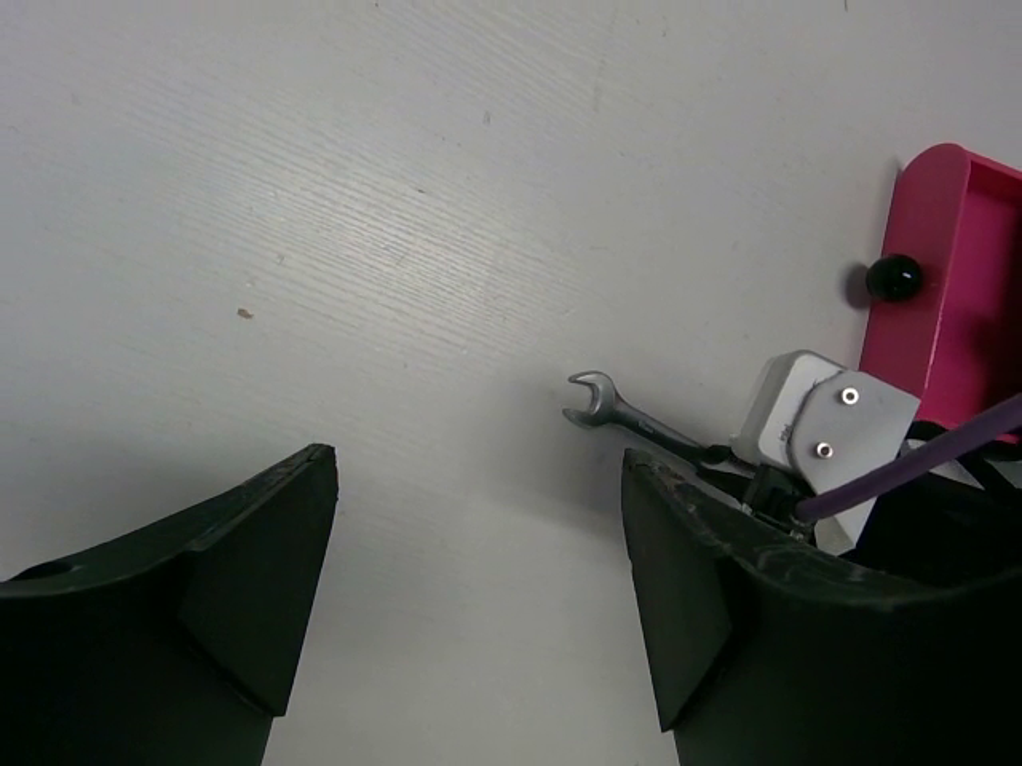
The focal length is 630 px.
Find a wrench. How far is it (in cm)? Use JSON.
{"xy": [609, 407], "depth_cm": 34.9}
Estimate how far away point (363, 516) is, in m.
0.31
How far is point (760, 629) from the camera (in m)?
0.07
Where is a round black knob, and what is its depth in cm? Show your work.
Pixel: (896, 275)
Endpoints: (894, 254), (894, 300)
Size in pixels = 300 - 254 = 46 px
True size ≈ 2.8 cm
Distance from the camera = focal length · true size / size in pixels = 630 · 2.8 / 46 = 38.3 cm
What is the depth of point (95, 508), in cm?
26.7
